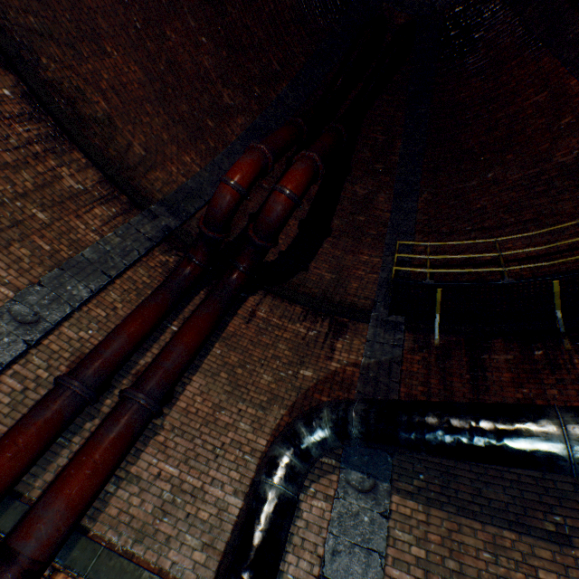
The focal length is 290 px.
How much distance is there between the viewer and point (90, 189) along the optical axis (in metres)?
5.78

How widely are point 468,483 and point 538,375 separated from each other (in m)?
2.06

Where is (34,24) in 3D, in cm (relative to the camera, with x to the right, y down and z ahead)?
(-481, -500, 546)

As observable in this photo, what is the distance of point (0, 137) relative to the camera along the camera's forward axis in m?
4.90

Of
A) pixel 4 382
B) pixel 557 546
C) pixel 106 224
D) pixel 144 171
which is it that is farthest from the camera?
pixel 144 171

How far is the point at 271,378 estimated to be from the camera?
5227 mm

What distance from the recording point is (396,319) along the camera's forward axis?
596 centimetres

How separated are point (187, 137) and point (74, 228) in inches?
153

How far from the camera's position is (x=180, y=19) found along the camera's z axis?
7348 millimetres

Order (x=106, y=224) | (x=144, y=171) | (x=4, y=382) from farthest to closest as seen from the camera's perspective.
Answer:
(x=144, y=171) > (x=106, y=224) > (x=4, y=382)

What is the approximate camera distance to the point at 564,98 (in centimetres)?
680

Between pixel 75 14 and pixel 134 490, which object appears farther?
pixel 75 14

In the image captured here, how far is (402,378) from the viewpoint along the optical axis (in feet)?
16.9

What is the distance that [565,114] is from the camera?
674 centimetres

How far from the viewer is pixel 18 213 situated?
482cm

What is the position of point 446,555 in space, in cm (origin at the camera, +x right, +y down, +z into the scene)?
(181, 306, 333)

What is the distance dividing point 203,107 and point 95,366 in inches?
284

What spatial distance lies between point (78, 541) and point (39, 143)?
20.7 feet

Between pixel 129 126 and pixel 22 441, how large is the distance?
658 centimetres

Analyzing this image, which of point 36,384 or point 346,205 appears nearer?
point 36,384

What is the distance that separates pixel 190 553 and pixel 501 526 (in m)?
3.71

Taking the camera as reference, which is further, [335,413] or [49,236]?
[49,236]

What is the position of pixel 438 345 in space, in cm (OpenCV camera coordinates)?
(281, 105, 546)
